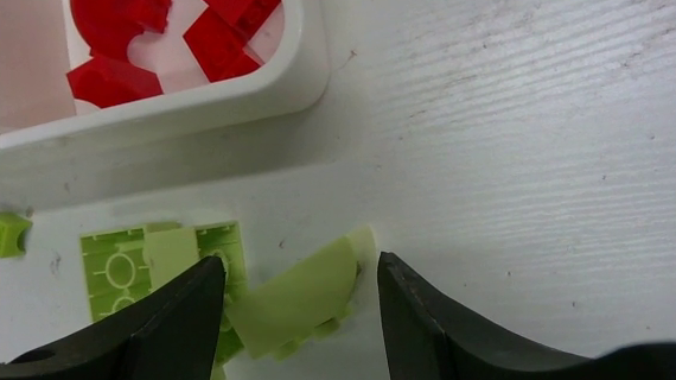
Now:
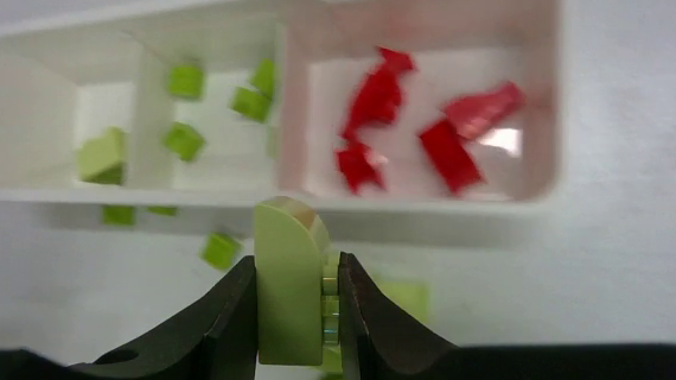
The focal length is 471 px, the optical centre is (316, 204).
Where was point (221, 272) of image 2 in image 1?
[13, 259]
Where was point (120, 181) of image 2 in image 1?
out of view
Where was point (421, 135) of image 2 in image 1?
[185, 34]
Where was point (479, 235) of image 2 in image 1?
[283, 150]
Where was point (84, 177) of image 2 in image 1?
out of view
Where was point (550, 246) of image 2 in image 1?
[366, 145]
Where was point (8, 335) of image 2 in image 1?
out of view
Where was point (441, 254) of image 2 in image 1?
[244, 184]
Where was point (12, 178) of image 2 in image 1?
out of view
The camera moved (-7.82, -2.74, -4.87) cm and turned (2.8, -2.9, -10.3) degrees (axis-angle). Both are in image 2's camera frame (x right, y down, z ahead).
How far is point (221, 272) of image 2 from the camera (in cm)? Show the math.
In image 1: (13, 259)
Lens distortion: small
Without the rotation = (13, 259) rotated by (-2.8, 2.9, 10.3) degrees = (38, 229)
Parallax in x = 38 - 221 = -183 px
Pixels from centre = 38 - 316 = -278 px
Depth = (focal length * move right - pixels from centre * move ahead) / parallax = (471 * (-7.82) - (-278) * (-4.87)) / (-183) = (-3683.22 - 1353.86) / (-183) = -5037.08 / (-183) = 27.5 cm
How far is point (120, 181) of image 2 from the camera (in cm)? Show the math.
In image 1: out of view, so can't triangulate
Depth ~ 26.8 cm
